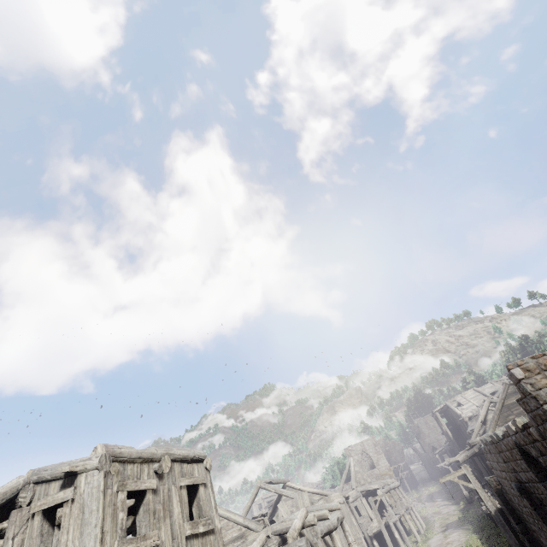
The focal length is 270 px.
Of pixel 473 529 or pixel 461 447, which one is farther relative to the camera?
pixel 461 447

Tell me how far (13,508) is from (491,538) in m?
30.1

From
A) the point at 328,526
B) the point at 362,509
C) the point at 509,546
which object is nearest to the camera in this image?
the point at 328,526

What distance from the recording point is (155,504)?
7.52 metres

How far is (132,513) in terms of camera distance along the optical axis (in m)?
11.9

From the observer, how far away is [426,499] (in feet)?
156

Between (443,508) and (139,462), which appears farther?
(443,508)

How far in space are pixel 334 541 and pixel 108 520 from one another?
13.5 metres

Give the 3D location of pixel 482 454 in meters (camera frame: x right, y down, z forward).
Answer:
(19.40, 16.78, 25.39)

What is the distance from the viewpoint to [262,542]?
1325 cm

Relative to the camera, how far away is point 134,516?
483 inches

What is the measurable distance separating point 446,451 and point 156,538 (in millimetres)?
65325

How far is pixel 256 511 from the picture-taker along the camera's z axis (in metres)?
45.6

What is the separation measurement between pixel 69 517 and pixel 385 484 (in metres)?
36.8

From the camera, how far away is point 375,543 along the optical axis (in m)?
25.3

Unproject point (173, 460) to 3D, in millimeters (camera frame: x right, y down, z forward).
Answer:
(-3242, 6028, 8828)

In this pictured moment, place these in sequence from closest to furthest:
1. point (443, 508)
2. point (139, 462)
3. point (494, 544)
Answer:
point (139, 462) → point (494, 544) → point (443, 508)

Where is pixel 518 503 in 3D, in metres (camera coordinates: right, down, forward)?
(13.26, 12.47, 14.81)

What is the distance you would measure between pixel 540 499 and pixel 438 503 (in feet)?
136

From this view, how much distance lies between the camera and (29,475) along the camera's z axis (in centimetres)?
737

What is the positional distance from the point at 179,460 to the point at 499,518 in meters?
13.9

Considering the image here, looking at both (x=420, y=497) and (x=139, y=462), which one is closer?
(x=139, y=462)

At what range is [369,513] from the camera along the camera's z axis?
28.2 m
